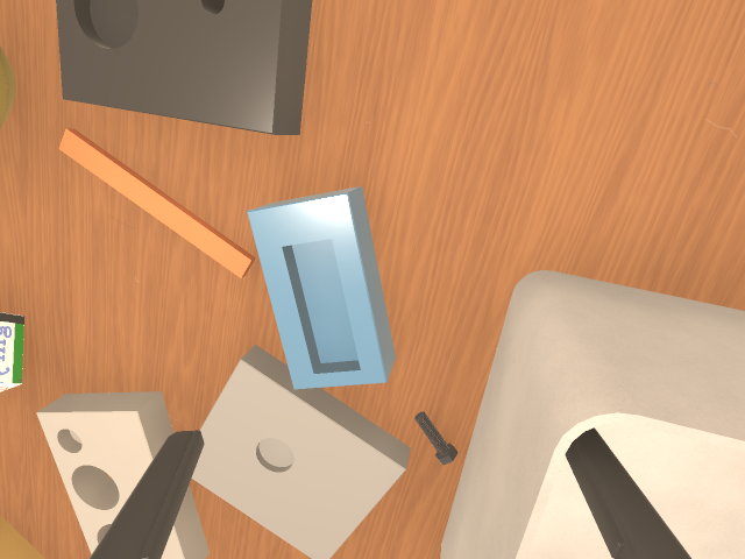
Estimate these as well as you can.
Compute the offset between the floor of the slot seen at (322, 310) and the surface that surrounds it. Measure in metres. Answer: 0.010
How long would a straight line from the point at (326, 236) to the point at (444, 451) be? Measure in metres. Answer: 0.116
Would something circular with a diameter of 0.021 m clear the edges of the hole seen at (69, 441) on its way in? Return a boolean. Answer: false
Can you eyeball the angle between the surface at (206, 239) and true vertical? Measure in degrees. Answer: 90
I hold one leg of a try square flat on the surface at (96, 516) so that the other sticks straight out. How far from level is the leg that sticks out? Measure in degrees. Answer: 90
